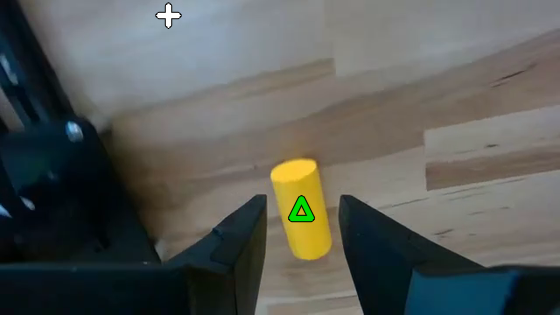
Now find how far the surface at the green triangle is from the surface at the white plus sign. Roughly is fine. 14 centimetres.
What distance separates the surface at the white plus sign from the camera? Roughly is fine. 17 centimetres.
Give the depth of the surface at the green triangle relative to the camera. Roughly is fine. 18 centimetres.
